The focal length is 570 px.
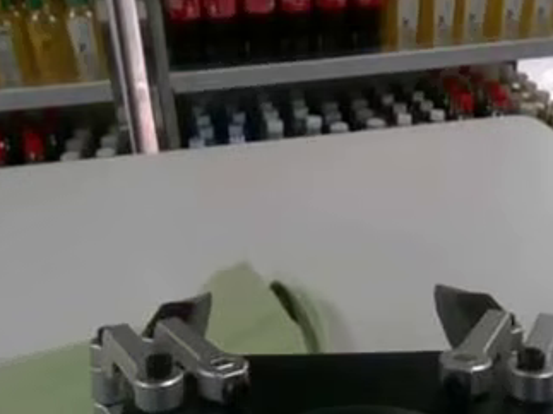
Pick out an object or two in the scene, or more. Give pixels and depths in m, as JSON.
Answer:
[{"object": "shirt", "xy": [16, 409], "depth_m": 0.324}]

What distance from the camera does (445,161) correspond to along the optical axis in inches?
21.74

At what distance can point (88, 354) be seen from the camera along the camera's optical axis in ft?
1.172

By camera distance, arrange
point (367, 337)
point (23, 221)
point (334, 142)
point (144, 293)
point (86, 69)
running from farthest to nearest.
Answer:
point (86, 69), point (334, 142), point (23, 221), point (144, 293), point (367, 337)

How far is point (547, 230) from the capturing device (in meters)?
0.441

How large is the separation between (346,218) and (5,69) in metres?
0.847

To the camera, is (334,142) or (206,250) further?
(334,142)

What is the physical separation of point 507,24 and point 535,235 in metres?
0.845

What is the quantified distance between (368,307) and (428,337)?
4.5 centimetres

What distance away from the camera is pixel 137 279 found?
1.383 ft

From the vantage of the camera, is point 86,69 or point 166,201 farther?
point 86,69

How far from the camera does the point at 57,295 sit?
41.2 centimetres

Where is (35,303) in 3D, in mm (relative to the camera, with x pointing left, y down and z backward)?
(166, 66, -406)

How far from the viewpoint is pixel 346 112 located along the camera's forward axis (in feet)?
4.289

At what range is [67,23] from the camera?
3.414 ft

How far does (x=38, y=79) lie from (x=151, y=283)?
0.817 metres

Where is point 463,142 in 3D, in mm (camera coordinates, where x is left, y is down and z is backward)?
(-199, -68, -589)

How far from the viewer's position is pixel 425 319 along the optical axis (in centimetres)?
36.5
